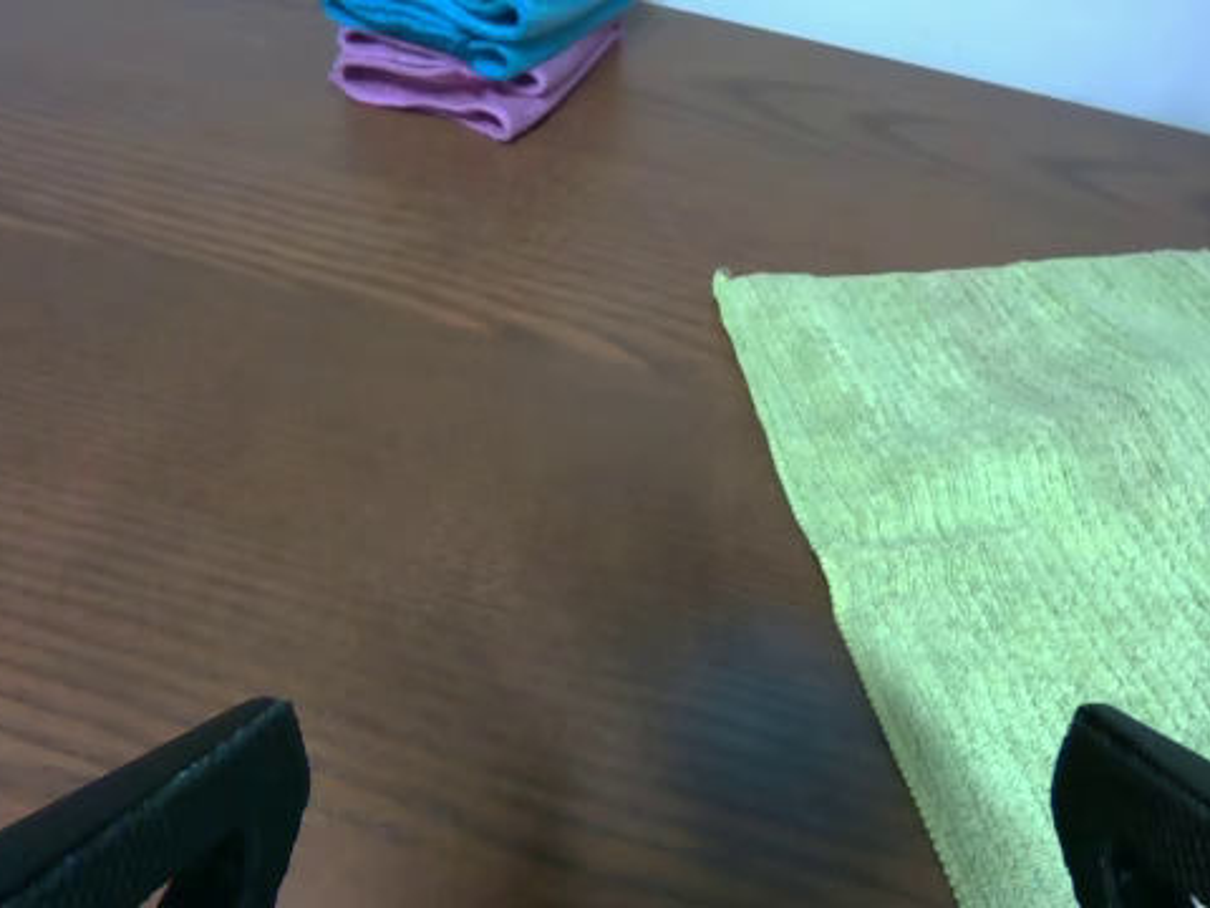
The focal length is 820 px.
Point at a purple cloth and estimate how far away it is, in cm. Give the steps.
Pixel: (391, 74)
Endpoints: (344, 88), (581, 79)
Apparent span = √((581 - 344)² + (88 - 79)²) = 237 px
Physical span ≈ 12.3 cm
Depth = focal length · physical span / apparent span = 820 · 12.3 / 237 = 42.6 cm
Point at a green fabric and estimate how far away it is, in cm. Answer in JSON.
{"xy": [1057, 430], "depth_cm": 33.2}
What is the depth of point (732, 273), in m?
0.369
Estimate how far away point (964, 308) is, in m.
0.379
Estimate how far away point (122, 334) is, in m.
0.289
